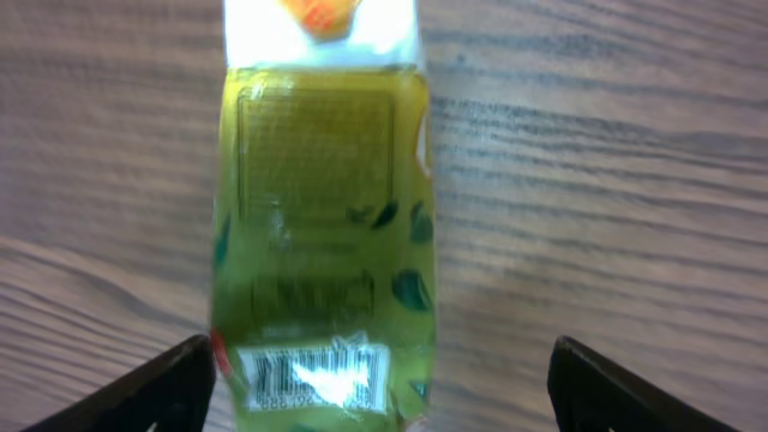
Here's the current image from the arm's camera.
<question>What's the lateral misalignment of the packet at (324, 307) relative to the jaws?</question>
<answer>Left 0.5in</answer>
